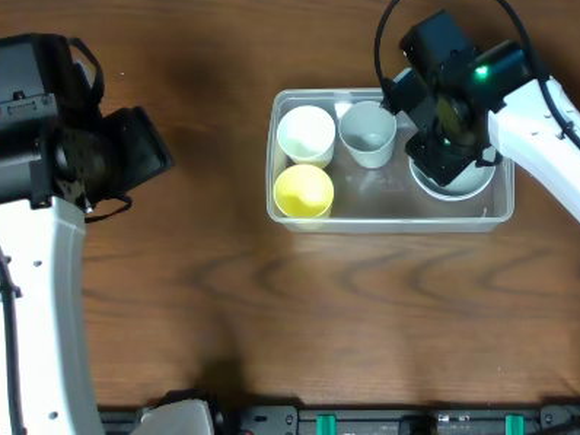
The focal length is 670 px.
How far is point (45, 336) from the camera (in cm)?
40.0
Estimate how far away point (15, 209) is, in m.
0.421
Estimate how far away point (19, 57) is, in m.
0.486
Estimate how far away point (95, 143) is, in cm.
54.7
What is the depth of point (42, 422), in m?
0.385
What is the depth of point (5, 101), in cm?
48.6
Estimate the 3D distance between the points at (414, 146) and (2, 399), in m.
0.458
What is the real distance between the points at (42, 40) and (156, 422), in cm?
37.2
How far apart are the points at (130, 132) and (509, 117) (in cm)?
34.3
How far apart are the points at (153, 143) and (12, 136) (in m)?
0.200
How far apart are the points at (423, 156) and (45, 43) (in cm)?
38.4
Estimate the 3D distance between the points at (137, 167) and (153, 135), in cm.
3.7
